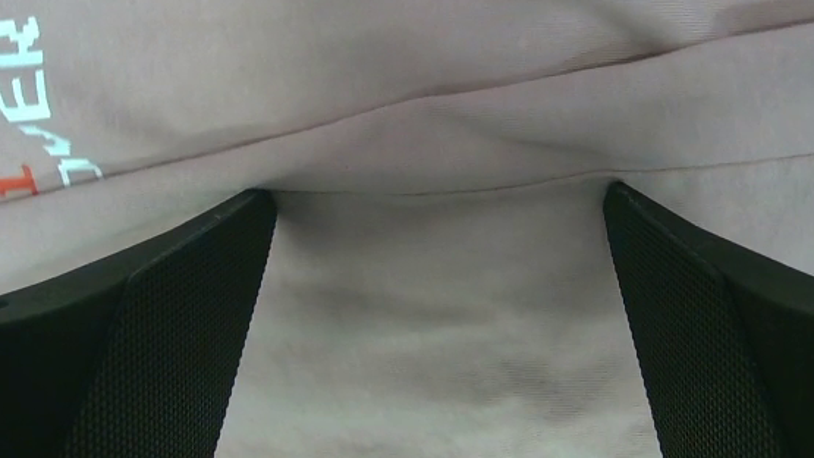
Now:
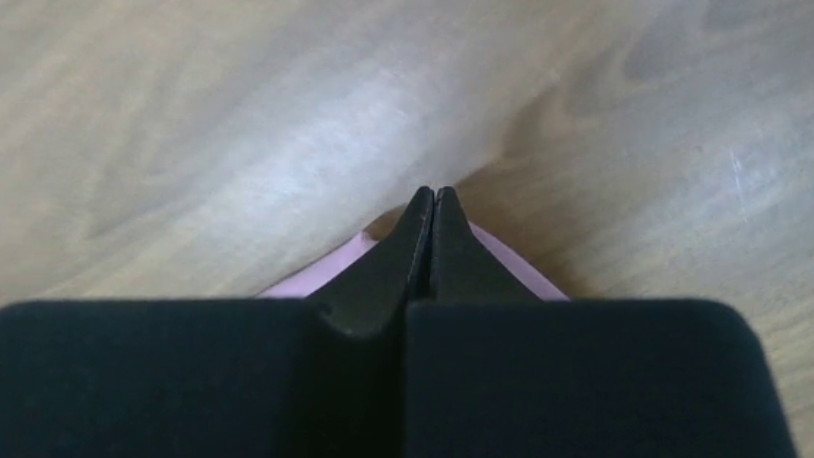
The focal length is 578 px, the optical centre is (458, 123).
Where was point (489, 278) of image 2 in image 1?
on the gripper
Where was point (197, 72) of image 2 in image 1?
out of view
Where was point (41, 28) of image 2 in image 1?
out of view
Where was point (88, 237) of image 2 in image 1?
out of view
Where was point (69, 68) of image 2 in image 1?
out of view
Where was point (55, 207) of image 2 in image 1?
out of view
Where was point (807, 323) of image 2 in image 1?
out of view
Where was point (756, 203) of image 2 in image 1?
out of view
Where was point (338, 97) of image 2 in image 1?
out of view
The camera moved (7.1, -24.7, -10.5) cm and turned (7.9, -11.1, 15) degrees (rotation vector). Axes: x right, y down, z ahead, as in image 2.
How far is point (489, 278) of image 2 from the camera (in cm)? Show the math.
Match in image 1: it moves with the camera, so can't triangulate
Depth by eye ≈ 8.8 cm
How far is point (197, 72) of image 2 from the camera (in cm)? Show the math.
Match in image 1: out of view, so can't triangulate
Depth by eye ≈ 19.9 cm
